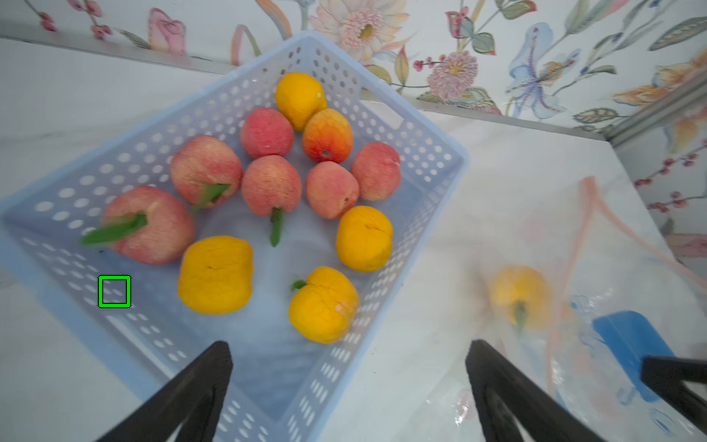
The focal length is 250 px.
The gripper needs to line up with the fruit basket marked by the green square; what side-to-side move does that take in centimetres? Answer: 19.6 cm to the left.
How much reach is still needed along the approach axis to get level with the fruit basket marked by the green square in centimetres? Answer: 9.5 cm.
